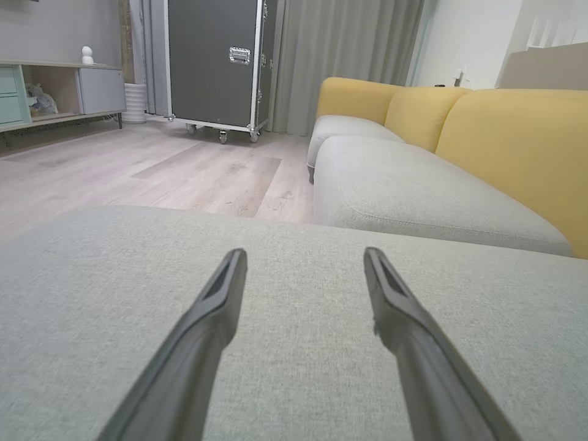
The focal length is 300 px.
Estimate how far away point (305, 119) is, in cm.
344.6
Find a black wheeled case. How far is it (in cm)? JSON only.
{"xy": [215, 62], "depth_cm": 225.9}
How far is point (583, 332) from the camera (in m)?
0.272
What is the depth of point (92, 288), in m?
0.257
